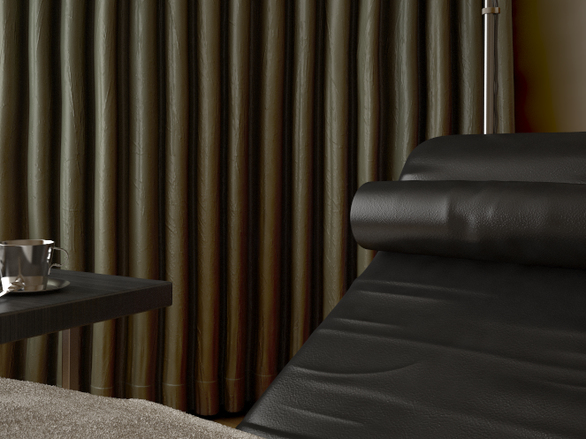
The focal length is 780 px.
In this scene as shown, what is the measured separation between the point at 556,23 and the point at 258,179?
103 cm

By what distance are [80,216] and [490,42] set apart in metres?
1.18

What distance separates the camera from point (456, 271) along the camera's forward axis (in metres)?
1.39

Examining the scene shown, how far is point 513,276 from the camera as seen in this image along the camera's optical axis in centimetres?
133

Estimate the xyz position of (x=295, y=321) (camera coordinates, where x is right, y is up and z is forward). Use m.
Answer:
(0.01, -0.30, 2.35)

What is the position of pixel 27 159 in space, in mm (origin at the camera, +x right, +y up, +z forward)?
(-760, 171, 2188)

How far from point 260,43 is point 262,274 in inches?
26.8

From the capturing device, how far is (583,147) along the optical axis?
1.39 m

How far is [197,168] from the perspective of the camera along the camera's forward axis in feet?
7.32

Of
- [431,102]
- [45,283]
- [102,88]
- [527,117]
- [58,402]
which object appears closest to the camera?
[58,402]

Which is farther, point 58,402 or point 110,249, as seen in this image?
point 110,249

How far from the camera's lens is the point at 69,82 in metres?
2.13

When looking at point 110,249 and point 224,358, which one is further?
point 224,358

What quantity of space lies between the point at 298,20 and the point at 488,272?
1.17 meters

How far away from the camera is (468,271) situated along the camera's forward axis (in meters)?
1.38

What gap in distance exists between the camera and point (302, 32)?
7.40 ft

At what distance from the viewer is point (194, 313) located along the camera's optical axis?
230 cm

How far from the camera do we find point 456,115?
2.32 m

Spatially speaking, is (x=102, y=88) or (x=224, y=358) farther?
(x=224, y=358)

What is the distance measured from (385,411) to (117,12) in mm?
1462

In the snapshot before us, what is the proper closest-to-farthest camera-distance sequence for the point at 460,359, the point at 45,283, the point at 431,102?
the point at 460,359
the point at 45,283
the point at 431,102

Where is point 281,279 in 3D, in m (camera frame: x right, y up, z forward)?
(-0.04, -0.18, 2.35)

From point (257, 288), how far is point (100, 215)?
52cm
